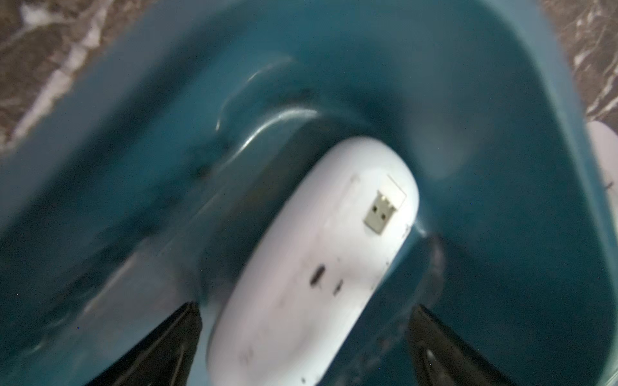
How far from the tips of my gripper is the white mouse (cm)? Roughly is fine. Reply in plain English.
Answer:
The white mouse is located 4 cm from the end effector's fingertips.
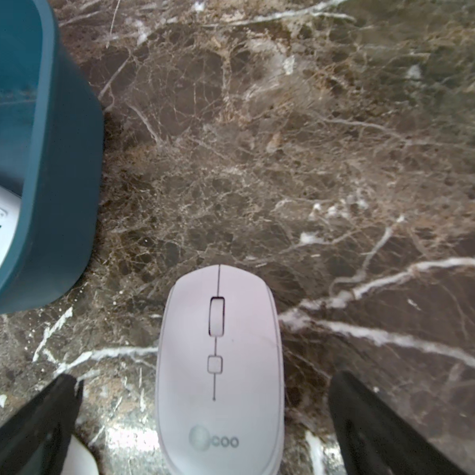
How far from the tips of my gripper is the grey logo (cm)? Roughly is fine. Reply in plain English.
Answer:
The grey logo is located 3 cm from the end effector's fingertips.
